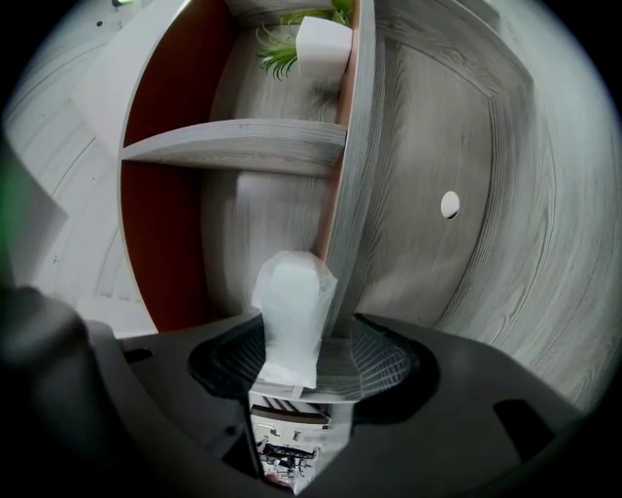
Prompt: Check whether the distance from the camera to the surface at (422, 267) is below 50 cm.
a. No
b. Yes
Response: b. Yes

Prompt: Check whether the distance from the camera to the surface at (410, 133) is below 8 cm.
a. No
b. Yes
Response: a. No

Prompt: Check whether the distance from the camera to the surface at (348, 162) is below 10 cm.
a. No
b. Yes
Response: b. Yes

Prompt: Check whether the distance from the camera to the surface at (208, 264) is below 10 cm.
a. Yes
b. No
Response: b. No

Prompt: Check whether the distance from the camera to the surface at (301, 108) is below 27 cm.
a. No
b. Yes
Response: b. Yes

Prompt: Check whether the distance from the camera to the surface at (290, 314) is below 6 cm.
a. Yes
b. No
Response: b. No

